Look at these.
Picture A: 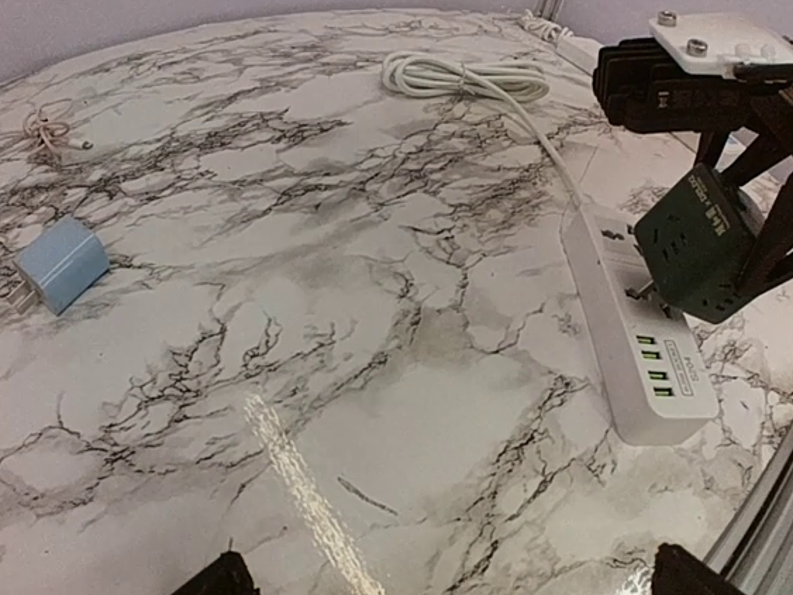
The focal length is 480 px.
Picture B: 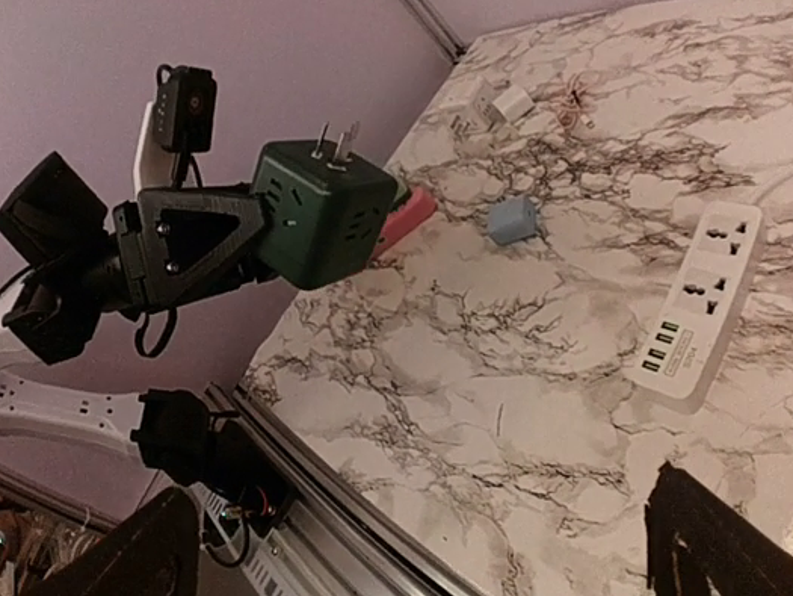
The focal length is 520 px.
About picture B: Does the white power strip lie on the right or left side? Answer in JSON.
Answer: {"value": "right"}
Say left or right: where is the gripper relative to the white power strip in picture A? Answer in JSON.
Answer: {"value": "left"}
